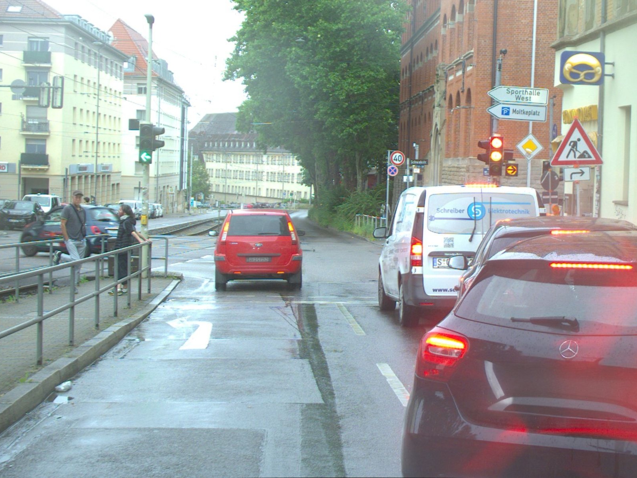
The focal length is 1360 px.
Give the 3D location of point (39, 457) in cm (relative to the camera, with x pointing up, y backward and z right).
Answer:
(-131, -823, -168)

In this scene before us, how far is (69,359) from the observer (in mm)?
13138

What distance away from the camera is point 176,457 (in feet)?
26.5

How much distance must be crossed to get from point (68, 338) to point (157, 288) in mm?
9899

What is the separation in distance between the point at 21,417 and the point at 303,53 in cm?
7063

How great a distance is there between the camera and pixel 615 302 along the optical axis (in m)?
5.59

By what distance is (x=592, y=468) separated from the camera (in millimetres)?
5519

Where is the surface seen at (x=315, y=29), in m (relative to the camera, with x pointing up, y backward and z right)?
(12.15, -79.52, -0.18)

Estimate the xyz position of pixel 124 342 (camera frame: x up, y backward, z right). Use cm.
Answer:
(-114, -1510, -214)

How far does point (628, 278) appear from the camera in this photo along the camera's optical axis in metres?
5.60

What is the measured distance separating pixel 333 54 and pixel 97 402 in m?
67.9

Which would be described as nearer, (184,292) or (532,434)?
(532,434)

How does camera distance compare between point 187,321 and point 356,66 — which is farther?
point 356,66

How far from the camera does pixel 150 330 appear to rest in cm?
1696

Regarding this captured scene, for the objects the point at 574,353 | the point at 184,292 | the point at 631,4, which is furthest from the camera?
the point at 631,4

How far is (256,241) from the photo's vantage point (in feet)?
82.0

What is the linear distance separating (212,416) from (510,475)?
15.1ft

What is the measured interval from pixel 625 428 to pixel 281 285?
64.6 ft

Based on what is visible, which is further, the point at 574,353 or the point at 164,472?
the point at 164,472

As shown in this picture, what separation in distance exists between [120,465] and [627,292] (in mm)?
3535

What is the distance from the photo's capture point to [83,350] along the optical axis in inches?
557

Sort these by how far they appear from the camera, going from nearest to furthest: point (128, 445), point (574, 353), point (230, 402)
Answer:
point (574, 353)
point (128, 445)
point (230, 402)

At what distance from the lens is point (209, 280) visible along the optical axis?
94.5ft
